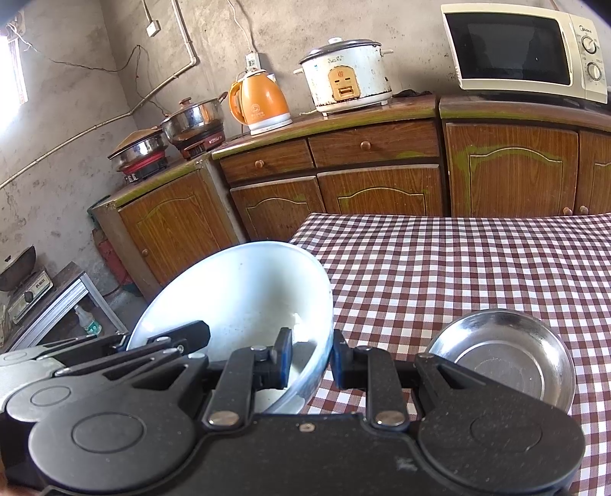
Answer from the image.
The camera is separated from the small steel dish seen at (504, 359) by 11.7 in.
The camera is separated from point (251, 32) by 39.7 in.
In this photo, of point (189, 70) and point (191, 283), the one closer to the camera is point (191, 283).
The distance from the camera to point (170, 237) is 41.1 in.
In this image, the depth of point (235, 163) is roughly 37.2 in.
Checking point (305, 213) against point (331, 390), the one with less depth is point (331, 390).
